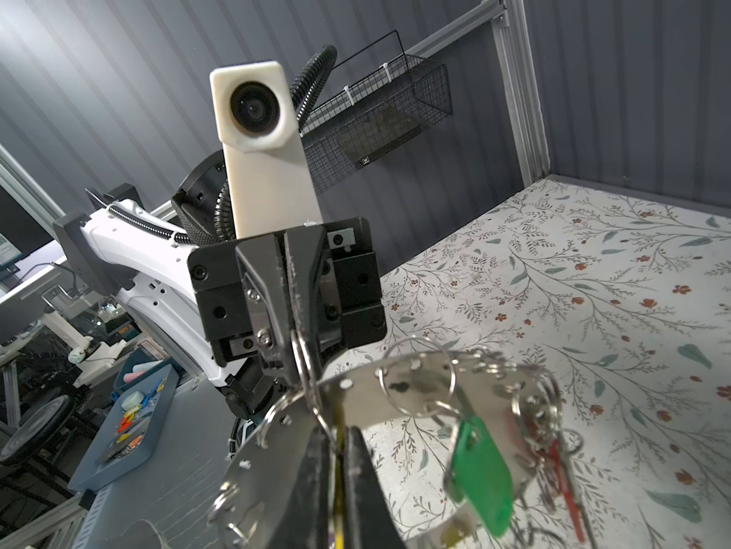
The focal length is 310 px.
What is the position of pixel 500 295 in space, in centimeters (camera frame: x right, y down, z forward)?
(23.1, 3.4, 56.2)

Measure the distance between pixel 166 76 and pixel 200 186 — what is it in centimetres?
52.4

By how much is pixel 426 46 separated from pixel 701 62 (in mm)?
422

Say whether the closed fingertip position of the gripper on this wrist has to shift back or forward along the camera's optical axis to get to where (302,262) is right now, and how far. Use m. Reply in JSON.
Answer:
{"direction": "forward", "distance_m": 0.034}

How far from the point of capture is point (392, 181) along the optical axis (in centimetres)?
76.5

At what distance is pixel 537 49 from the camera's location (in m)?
0.676

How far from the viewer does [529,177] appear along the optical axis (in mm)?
850

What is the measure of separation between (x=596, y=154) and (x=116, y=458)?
1.223m

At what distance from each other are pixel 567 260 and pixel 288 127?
568 mm

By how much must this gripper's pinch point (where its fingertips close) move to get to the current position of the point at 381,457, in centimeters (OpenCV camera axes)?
(2.9, 18.8, 33.9)

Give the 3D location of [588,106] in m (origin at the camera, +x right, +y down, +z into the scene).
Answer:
(0.436, -0.312, 0.644)

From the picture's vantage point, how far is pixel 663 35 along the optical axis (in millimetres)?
486

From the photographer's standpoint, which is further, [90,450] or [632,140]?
[90,450]

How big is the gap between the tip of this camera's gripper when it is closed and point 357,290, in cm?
9.2

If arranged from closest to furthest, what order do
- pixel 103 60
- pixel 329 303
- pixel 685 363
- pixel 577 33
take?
pixel 329 303
pixel 685 363
pixel 103 60
pixel 577 33

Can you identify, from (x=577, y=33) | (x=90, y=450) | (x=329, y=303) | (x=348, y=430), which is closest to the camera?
(x=348, y=430)

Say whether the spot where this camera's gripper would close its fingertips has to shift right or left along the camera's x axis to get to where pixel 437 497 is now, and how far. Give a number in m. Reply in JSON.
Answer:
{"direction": "right", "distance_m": 0.092}

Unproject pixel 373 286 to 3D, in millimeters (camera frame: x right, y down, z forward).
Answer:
(4, 6, 180)

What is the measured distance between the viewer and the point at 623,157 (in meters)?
0.635

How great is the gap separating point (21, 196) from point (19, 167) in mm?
53

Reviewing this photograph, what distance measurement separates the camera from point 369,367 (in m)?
0.102

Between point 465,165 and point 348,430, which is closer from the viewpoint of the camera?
point 348,430

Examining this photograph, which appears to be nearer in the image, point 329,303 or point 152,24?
point 329,303

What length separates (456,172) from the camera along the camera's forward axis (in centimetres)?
80.1

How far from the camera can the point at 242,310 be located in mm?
162

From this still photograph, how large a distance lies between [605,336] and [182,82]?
80.4cm

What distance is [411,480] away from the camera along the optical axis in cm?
39.7
